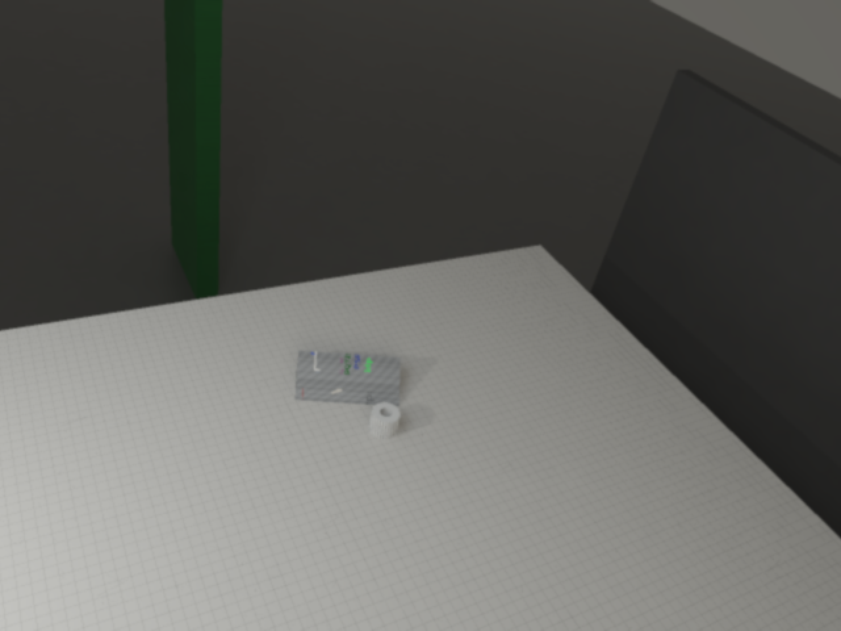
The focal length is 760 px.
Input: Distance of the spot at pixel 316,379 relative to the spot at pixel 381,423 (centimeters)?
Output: 9 cm
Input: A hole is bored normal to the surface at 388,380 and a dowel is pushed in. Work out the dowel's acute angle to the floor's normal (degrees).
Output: 33°
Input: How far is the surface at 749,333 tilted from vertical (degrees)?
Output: 0°
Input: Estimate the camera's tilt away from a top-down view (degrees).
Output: 52°
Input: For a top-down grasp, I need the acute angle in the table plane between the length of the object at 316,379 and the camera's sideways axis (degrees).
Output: 5°
